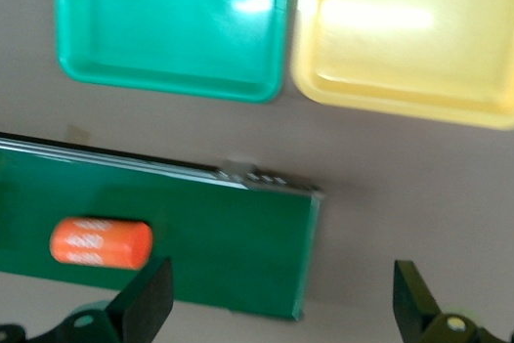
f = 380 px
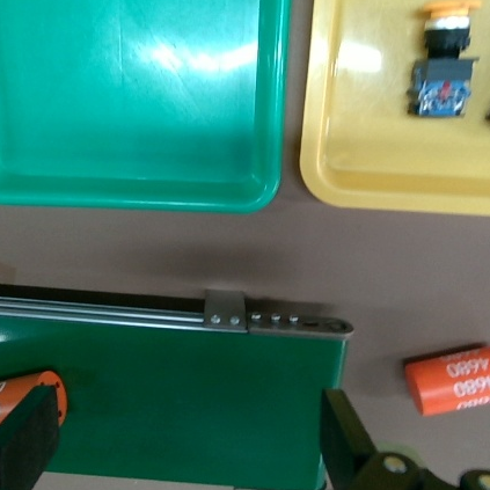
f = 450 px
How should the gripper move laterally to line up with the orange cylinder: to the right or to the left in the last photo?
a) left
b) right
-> b
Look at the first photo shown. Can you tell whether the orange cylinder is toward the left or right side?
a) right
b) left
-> b
